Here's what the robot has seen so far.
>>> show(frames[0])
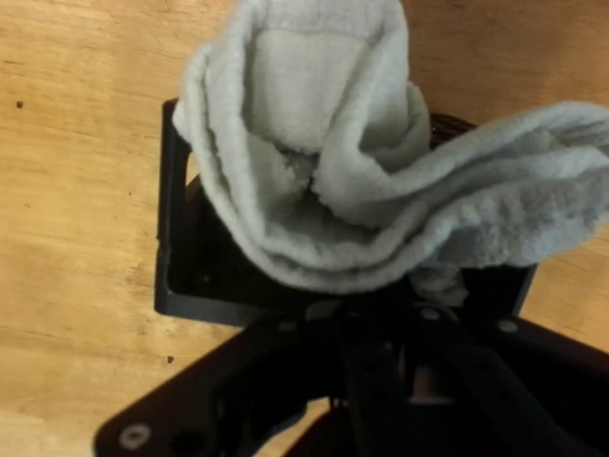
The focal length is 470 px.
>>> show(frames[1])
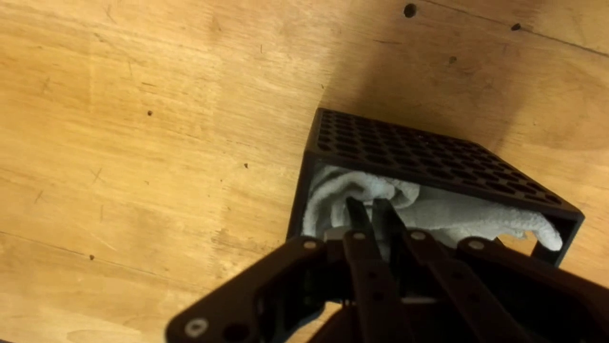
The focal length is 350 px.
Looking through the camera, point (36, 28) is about 28 centimetres away.
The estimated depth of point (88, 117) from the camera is 31 centimetres.
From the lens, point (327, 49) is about 27 centimetres away.
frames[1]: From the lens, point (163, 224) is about 34 centimetres away.
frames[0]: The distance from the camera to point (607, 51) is 27 centimetres.
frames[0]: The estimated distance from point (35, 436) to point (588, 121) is 43 centimetres.
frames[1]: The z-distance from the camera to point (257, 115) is 29 centimetres.
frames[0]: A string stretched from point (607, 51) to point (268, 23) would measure 23 centimetres.
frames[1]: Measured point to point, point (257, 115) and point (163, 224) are 14 centimetres apart.
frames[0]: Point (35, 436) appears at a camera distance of 37 centimetres.
